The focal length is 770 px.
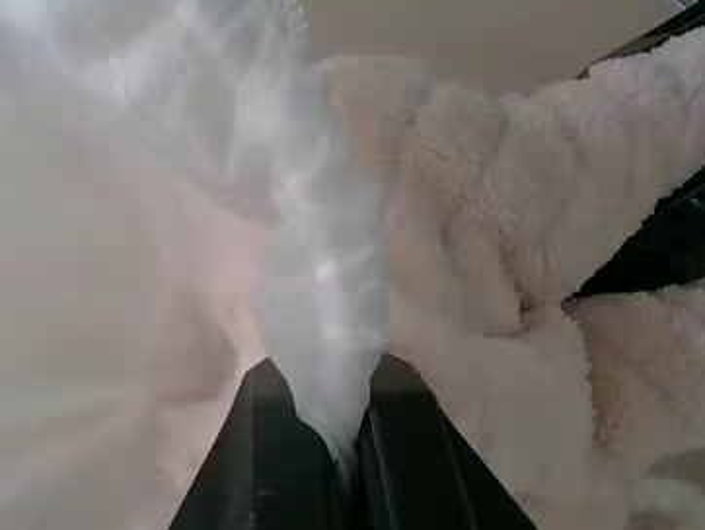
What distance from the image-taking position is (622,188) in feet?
0.418

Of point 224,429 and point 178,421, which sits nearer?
point 224,429

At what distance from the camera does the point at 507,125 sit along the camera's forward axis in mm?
123

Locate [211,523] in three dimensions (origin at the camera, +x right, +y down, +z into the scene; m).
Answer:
(-0.012, 0.021, 0.061)

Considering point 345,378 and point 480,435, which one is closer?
point 345,378

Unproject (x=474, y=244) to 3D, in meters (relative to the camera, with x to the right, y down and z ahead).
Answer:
(0.018, -0.003, 0.117)

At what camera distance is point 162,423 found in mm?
137

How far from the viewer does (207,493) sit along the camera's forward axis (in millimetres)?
64

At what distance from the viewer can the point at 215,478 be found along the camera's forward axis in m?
0.065

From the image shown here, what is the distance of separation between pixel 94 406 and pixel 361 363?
84 millimetres

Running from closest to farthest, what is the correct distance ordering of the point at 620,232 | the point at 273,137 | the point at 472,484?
the point at 472,484 → the point at 273,137 → the point at 620,232

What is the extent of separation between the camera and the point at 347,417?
0.070 m

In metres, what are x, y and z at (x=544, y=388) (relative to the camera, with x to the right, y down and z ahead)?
(0.028, 0.018, 0.116)

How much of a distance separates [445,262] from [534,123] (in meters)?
0.029

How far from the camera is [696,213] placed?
0.136 metres

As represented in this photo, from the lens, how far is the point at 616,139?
0.128 metres

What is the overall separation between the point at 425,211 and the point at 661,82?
0.170 feet

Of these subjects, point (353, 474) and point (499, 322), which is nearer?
point (353, 474)

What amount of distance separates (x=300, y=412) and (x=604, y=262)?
2.90 inches

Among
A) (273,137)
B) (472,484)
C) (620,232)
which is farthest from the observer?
(620,232)

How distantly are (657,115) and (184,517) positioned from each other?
0.106m

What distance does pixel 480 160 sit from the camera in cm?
11.9
